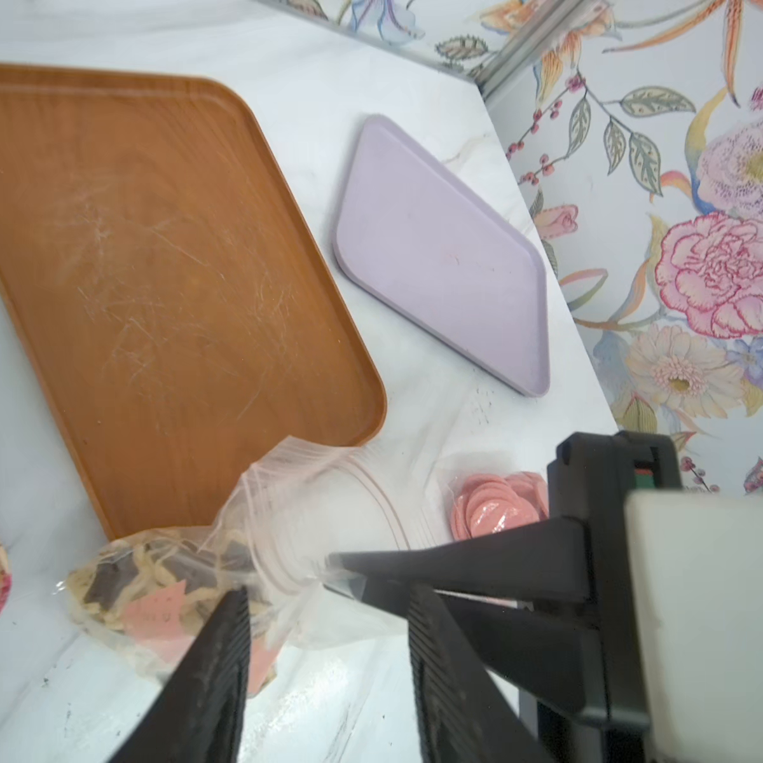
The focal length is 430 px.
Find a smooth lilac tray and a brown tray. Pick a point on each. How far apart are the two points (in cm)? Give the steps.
Smooth lilac tray: at (430, 250), depth: about 46.6 cm
Brown tray: at (196, 351), depth: about 28.8 cm
Gap in the image plane: about 22.6 cm
Depth gap = 46.6 - 28.8 = 17.8 cm
Distance = sqrt(gap in the image plane^2 + depth gap^2) = sqrt(22.6^2 + 17.8^2) = 28.8 cm
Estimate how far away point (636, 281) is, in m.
0.615
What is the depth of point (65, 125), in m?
0.283
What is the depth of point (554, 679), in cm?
10.6
